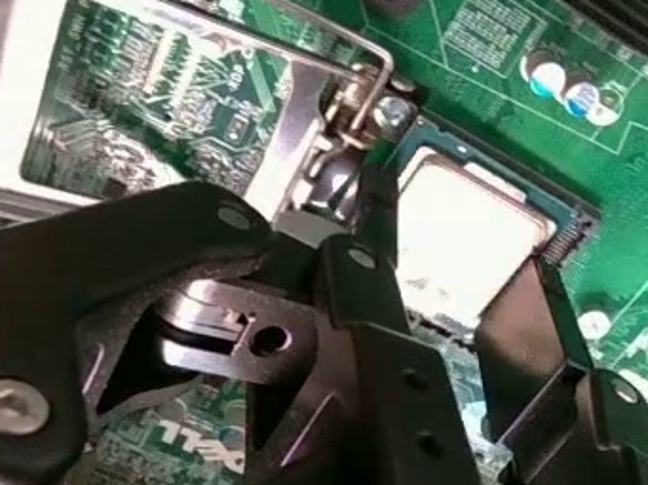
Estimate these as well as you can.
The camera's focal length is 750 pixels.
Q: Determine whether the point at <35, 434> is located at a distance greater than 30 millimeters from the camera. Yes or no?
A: yes
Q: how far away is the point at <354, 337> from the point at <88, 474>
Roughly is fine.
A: Roughly 137 millimeters.
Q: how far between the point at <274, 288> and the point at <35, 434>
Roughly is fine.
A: 50 millimeters or so.
